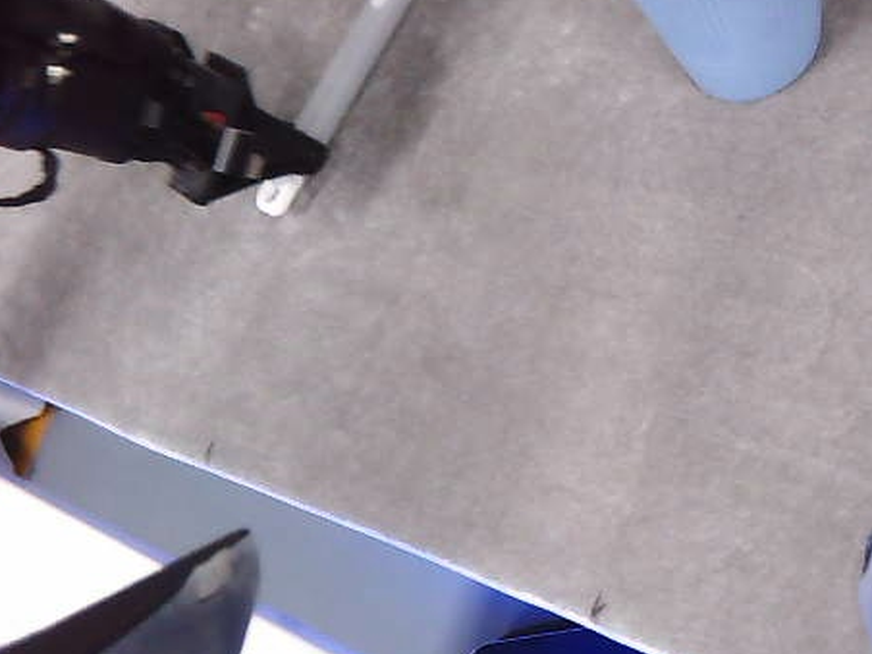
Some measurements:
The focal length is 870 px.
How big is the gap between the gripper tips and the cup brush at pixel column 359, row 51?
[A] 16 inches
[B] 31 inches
[A]

